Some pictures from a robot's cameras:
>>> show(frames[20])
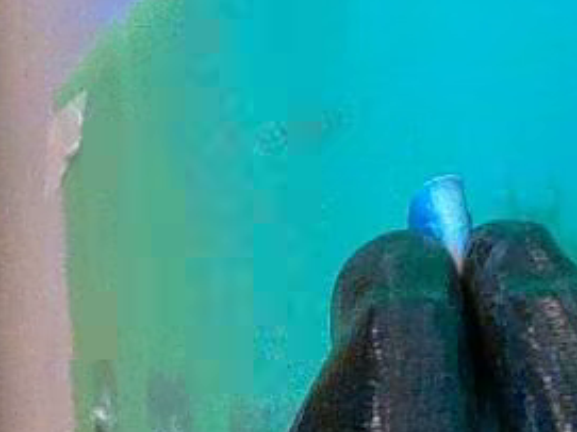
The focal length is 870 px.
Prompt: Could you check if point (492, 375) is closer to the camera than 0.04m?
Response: no

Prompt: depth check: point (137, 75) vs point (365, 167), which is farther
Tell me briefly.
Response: Of the pair point (137, 75) and point (365, 167), the one farther out is point (137, 75).

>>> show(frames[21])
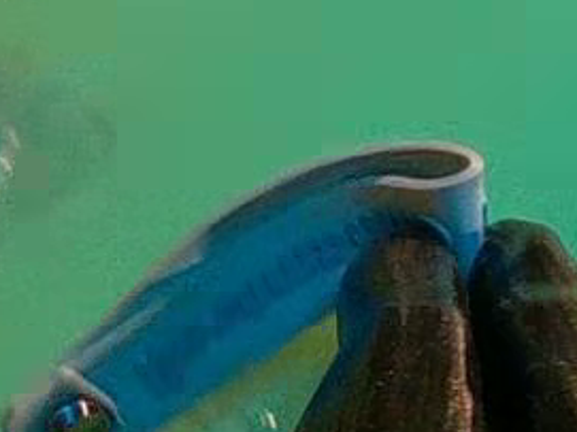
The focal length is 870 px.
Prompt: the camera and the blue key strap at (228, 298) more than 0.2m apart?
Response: no

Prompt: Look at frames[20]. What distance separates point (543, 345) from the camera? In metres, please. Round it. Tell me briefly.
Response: The range from the camera to point (543, 345) is 0.07m.

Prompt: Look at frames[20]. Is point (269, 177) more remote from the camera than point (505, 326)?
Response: yes

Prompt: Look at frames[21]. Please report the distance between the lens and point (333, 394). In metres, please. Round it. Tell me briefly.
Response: Point (333, 394) lies at roughly 0.07m from the camera.

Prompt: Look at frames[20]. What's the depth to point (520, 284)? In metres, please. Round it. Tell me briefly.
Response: From the lens, point (520, 284) is about 0.08m away.

